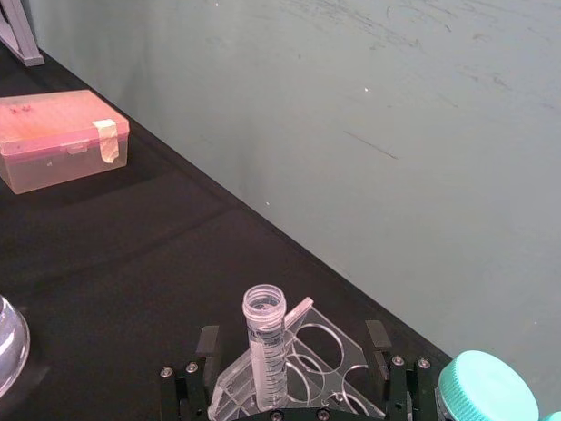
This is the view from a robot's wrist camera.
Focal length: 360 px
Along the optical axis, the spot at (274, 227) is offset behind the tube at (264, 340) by 23.3 cm.
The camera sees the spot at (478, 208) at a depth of 58.7 cm.
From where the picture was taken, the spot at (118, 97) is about 112.2 cm away.
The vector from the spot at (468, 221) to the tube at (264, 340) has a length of 56.0 cm.
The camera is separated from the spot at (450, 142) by 57.6 cm.
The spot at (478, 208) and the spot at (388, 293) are 27.4 cm apart.
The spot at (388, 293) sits 77.0 cm from the camera.
